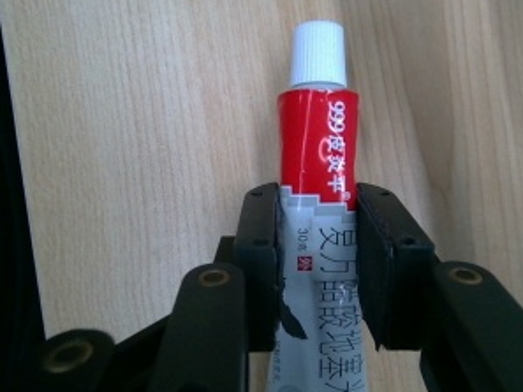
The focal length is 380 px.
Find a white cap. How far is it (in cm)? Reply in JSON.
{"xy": [319, 69], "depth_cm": 8.3}
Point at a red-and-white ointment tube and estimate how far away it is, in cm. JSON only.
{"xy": [316, 366], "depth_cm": 8.1}
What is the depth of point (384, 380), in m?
0.108
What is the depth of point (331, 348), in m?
0.081
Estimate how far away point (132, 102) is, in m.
0.112
